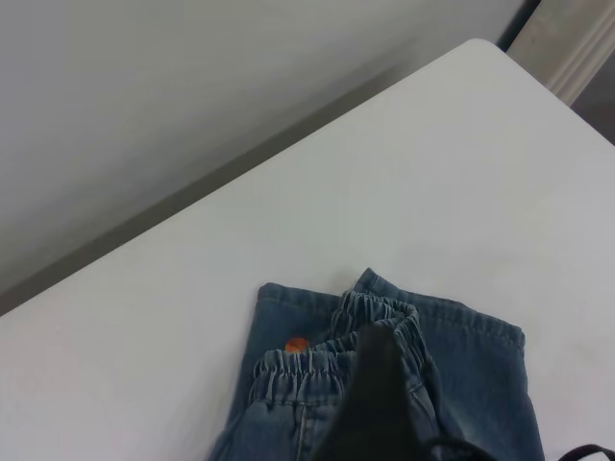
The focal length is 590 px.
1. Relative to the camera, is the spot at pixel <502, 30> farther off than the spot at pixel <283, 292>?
Yes
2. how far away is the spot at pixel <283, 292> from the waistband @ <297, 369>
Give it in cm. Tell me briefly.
Measured in 3D, the distance from the waistband @ <297, 369> to the spot at pixel <283, 292> is 7.5 centimeters.
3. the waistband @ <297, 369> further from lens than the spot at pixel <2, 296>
No
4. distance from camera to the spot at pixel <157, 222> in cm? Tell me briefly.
From the lens, the spot at pixel <157, 222> is about 64.1 centimeters away.
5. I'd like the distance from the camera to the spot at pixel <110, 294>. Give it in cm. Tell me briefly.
In camera coordinates, the spot at pixel <110, 294> has a depth of 48.4 centimeters.
